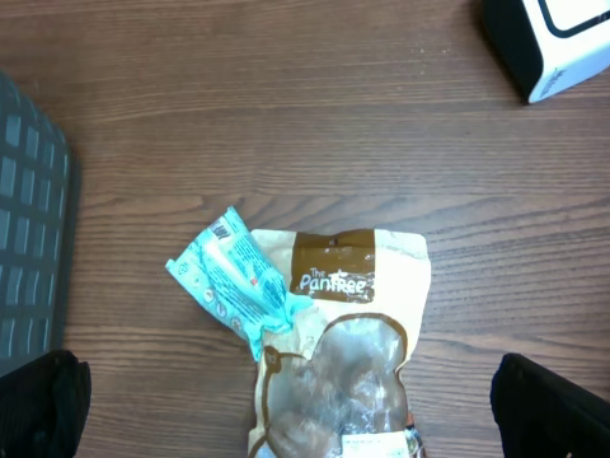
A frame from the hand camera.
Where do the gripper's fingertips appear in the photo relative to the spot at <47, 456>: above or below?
In the photo, the gripper's fingertips are above the spot at <47, 456>.

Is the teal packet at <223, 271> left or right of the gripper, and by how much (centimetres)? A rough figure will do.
About 5 centimetres to the left.

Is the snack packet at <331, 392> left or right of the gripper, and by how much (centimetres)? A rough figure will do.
About 4 centimetres to the right.

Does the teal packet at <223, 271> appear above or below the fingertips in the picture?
The teal packet at <223, 271> appears above the fingertips in the picture.

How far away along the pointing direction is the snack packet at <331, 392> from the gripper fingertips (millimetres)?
158 millimetres from the fingertips.

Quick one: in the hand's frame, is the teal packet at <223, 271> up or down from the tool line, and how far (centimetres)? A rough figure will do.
Shift 11 centimetres down.

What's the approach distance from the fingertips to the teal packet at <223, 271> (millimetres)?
About 215 millimetres, forward only.

